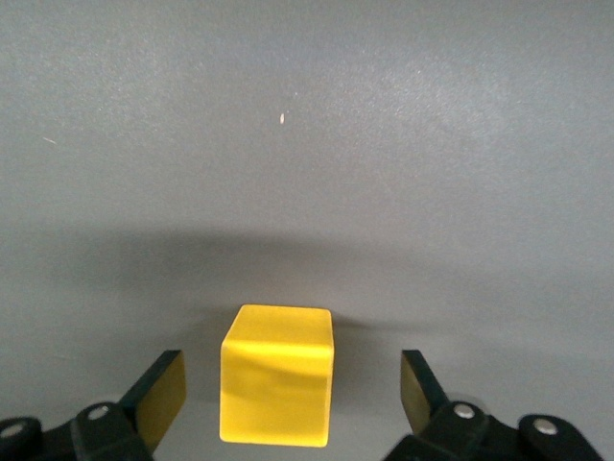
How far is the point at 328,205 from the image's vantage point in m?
0.202

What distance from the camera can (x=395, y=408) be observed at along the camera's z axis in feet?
0.719

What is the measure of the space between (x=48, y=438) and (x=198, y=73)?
0.167 meters

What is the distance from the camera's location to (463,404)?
0.105m

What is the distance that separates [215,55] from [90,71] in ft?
0.218

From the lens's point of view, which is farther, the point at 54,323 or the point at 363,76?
the point at 54,323

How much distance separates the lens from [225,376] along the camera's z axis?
0.535 ft

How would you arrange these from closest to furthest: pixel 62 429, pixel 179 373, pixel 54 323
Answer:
pixel 62 429
pixel 179 373
pixel 54 323

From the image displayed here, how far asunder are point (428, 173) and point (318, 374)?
0.117 m

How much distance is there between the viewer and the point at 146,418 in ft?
0.389

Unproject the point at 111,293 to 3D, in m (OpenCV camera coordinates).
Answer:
(-0.113, 0.035, 0.210)

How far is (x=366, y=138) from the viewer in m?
0.197

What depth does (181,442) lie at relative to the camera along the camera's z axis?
224 millimetres

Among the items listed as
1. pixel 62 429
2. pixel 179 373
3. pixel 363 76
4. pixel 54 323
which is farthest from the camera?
pixel 54 323

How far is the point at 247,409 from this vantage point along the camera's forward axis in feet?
0.543

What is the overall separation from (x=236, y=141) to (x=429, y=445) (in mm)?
163

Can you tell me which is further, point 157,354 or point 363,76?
point 157,354

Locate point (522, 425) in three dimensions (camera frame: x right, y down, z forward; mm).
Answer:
(56, 51, 96)

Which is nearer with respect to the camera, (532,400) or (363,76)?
(363,76)

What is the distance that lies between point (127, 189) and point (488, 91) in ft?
0.656

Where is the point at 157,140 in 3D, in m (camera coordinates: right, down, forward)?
(-0.081, -0.049, 0.198)

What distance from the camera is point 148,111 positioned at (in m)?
0.196

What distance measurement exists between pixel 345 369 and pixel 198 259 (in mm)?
106
